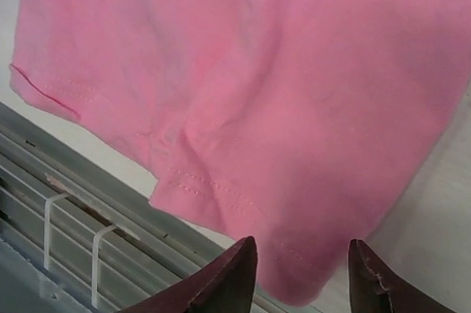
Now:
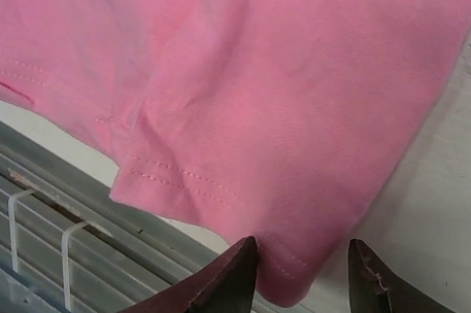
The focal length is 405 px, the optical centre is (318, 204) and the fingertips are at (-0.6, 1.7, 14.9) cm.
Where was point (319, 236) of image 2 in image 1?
[333, 244]
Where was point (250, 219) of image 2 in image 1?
[270, 229]
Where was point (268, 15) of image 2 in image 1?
[298, 52]
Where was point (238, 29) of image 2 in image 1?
[271, 62]
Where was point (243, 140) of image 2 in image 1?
[270, 159]
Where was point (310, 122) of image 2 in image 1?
[332, 145]
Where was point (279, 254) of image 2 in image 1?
[294, 260]
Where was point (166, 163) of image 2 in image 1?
[200, 176]
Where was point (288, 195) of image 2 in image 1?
[306, 208]
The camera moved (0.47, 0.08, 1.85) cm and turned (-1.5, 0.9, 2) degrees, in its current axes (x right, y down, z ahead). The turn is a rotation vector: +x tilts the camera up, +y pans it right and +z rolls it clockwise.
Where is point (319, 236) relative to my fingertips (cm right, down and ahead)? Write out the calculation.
In image 1: (333, 244)
Lens distortion: small
Without the rotation = (333, 244) rotated by (1.5, -0.9, -2) degrees = (328, 233)
Shift in x = 328 - 319 = 9 px, too small to triangulate
Depth by eye ≈ 15.5 cm
Right of the camera = (x - centre x) · depth / focal length = (319 - 318) · 15.5 / 405 = 0.0 cm
Down from the camera = (y - centre y) · depth / focal length = (236 - 204) · 15.5 / 405 = 1.2 cm
Offset = (right, down, depth) - fingertips = (0.0, 1.2, 15.5) - (-0.6, 1.7, 14.9) = (0.6, -0.5, 0.6) cm
Between the fingers? maybe
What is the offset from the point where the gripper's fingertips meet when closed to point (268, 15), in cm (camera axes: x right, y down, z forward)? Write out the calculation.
In image 1: (298, 52)
Lens distortion: small
Without the rotation = (298, 52) rotated by (1.5, -0.9, -2) degrees = (286, 41)
Shift in y = 41 - 15 = 26 px
Pixels from centre = 41 - 204 = -163 px
Depth = (focal length · move down - pixels from centre · move ahead) / shift = (405 · 0.08 - (-163) · 1.85) / 26 = (32.4 - (-301.55)) / 26 = 333.95 / 26 = 12.8 cm
Right of the camera = (x - centre x) · depth / focal length = (268 - 318) · 12.8 / 405 = -1.6 cm
Down from the camera = (y - centre y) · depth / focal length = (15 - 204) · 12.8 / 405 = -6.0 cm
Offset = (right, down, depth) - fingertips = (-1.6, -6.0, 12.8) - (-0.6, 1.7, 14.9) = (-1.0, -7.7, -2.1) cm
Between the fingers? no
